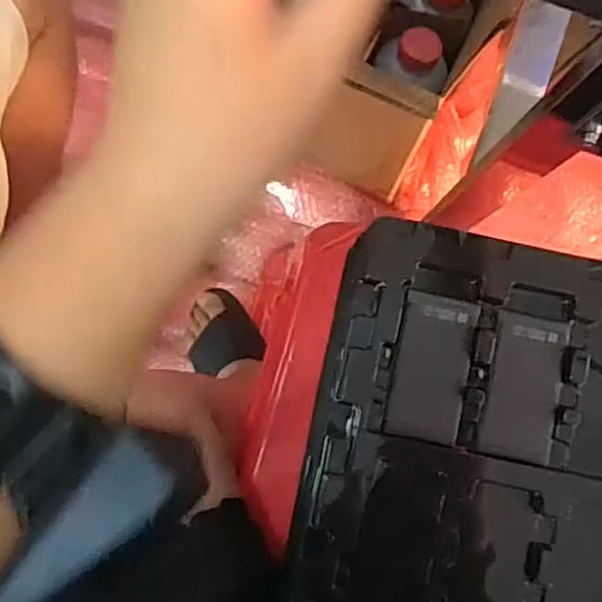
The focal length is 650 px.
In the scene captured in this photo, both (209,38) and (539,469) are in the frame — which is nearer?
(209,38)

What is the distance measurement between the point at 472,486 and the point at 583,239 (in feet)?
2.429

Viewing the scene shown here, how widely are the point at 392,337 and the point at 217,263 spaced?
2.023ft

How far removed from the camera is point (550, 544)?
0.387 m

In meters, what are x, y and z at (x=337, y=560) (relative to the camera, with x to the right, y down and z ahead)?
(0.021, 0.149, 0.375)

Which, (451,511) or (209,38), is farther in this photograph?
(451,511)

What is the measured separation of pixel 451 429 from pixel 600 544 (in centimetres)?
11.5

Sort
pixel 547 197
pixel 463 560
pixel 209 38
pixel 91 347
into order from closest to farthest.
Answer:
pixel 209 38 < pixel 91 347 < pixel 463 560 < pixel 547 197

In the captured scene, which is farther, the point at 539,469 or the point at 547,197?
the point at 547,197

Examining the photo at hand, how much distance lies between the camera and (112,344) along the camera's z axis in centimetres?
18.9

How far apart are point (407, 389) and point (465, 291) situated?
0.227ft

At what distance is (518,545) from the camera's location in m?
0.385

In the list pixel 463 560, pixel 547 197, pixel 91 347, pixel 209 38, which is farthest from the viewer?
pixel 547 197

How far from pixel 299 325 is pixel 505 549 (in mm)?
217

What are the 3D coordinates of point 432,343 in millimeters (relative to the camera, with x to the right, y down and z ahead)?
(79, 25, 389)

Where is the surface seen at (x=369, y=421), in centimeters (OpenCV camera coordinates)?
(4.0, 7.1, 38.2)

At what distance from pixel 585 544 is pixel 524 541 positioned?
3.8 cm

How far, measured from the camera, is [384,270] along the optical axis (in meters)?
0.388

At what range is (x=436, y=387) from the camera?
388 millimetres

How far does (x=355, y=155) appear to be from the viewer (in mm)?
965

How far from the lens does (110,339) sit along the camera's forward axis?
0.616ft

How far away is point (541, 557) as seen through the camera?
38.7 centimetres

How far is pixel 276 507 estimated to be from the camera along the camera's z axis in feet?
1.570
